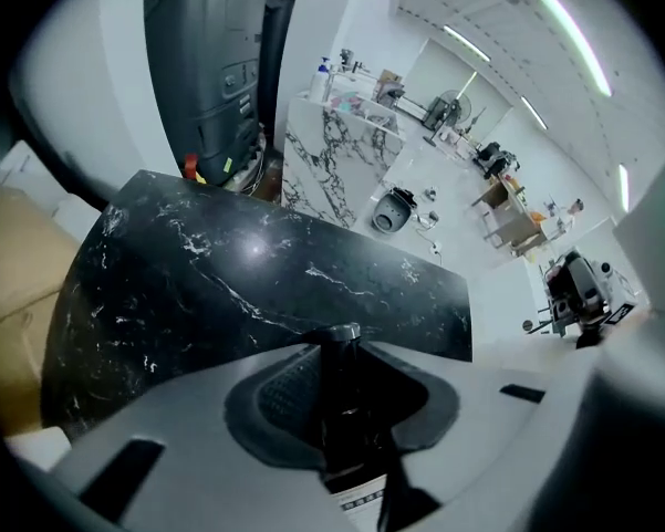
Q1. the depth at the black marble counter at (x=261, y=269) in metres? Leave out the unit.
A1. 0.135

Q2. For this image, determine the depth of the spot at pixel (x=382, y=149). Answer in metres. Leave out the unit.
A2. 0.551

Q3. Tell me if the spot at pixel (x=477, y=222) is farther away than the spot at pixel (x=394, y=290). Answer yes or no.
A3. yes

